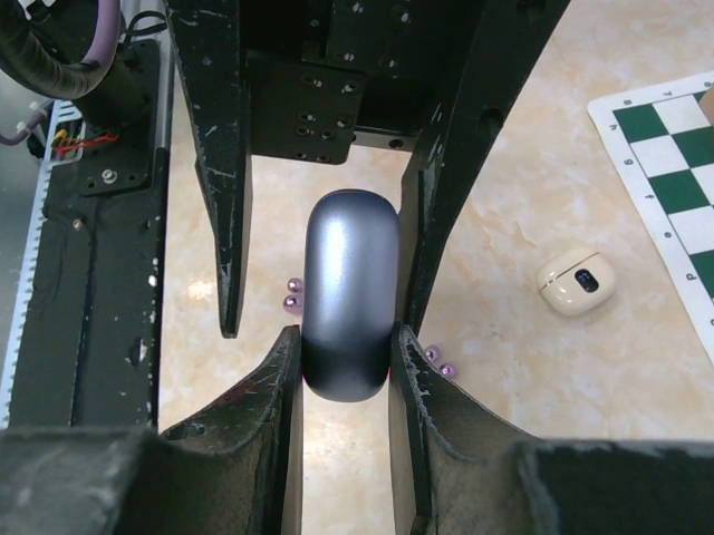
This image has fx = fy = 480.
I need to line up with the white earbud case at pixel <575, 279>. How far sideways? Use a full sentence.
Lining my fingers up with the white earbud case at pixel <575, 279> takes a sideways move of 0.157 m to the right.
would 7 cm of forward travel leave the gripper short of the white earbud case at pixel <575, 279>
yep
